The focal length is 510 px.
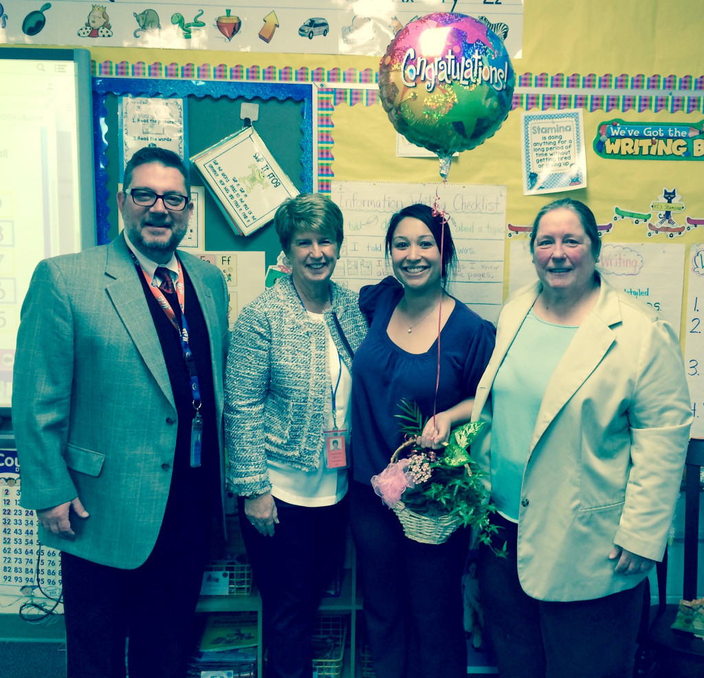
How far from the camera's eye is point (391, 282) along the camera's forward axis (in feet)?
5.87

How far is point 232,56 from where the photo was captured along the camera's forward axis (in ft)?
6.48

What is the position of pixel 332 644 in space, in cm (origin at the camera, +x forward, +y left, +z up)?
(189, 7, -113)

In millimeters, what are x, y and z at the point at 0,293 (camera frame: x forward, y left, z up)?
(1941, 1343, 172)

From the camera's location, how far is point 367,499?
5.20 ft

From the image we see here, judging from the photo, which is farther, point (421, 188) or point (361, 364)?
point (421, 188)

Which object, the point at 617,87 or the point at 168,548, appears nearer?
the point at 168,548

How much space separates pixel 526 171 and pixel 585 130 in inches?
11.1

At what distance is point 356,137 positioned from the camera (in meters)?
2.02

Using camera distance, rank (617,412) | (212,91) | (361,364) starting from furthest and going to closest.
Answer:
1. (212,91)
2. (361,364)
3. (617,412)

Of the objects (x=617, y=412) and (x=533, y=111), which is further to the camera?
(x=533, y=111)

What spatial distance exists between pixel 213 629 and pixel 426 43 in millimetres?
2096

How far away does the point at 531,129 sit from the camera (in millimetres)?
2021

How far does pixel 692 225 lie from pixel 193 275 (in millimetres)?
1963

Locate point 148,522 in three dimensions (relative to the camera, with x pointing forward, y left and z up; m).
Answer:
(1.42, 0.57, -0.51)

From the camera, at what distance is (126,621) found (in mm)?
1533

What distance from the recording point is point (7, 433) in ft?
6.76

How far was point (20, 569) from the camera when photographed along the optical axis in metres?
2.11

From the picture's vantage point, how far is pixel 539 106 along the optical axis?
2021 millimetres

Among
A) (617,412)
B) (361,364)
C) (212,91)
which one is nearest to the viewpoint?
(617,412)

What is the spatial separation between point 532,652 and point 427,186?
1.63 meters

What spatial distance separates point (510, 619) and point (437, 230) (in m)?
1.16

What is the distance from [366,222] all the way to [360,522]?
114 centimetres
